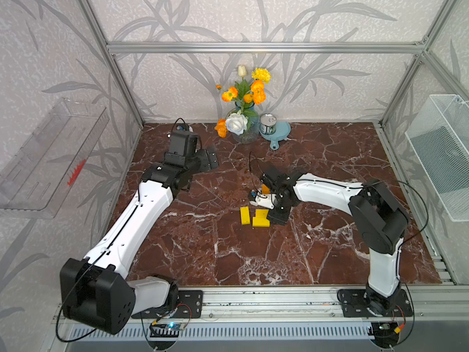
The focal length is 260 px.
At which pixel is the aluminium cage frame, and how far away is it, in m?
(116, 48), 0.951 m
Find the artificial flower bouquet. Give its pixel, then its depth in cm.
(250, 90), 78.6 cm
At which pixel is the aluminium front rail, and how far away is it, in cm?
(457, 304), 76.4 cm
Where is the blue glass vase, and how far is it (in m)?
(244, 109), 1.009 m
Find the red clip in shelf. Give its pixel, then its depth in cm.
(77, 171), 67.0 cm
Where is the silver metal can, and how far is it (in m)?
(268, 120), 1.163 m
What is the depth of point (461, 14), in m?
0.823
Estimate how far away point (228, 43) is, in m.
0.964
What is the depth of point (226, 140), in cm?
117.4
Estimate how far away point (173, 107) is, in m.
1.214
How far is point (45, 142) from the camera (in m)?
0.709
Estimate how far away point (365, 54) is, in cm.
101.2
